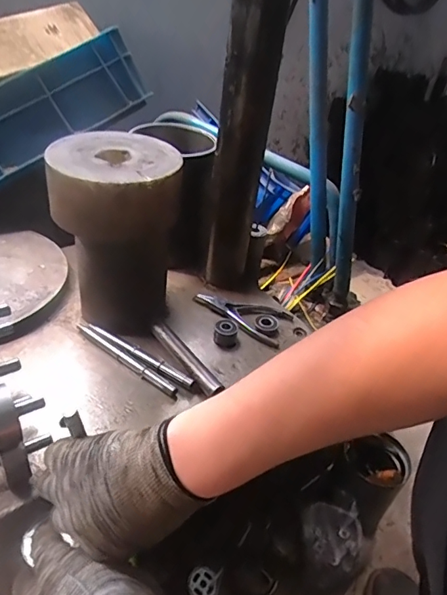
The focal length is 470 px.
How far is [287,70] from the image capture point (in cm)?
141.8

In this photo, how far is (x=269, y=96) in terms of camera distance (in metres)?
0.564

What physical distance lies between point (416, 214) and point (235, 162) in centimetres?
108.3

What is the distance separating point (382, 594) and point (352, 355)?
0.671 metres

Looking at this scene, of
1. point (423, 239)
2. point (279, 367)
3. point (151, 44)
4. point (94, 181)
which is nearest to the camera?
point (279, 367)

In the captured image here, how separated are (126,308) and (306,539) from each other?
50.7 cm

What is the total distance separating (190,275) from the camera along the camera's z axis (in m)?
0.737

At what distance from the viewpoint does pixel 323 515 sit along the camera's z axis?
0.788 m

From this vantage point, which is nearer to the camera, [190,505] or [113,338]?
[190,505]

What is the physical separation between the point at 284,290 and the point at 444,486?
17.94 inches

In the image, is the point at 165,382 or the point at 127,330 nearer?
the point at 165,382

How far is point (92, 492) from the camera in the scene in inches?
13.91

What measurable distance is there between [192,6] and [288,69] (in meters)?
0.470

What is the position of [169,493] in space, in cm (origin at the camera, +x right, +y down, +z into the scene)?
(-3.9, 14.1, 33.8)

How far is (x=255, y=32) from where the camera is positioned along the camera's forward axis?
0.518 metres

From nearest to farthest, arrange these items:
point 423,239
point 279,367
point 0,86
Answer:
point 279,367
point 0,86
point 423,239

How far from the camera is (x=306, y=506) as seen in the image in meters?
0.817

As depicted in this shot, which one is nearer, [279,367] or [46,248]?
[279,367]

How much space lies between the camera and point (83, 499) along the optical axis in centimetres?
35.4

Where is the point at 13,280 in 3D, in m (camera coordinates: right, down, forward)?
(-0.285, -0.023, 0.639)

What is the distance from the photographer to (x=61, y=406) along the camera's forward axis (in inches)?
20.31

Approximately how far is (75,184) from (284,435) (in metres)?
0.318

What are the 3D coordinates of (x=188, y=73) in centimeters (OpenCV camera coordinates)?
(-8.2, -52.0, 109.5)
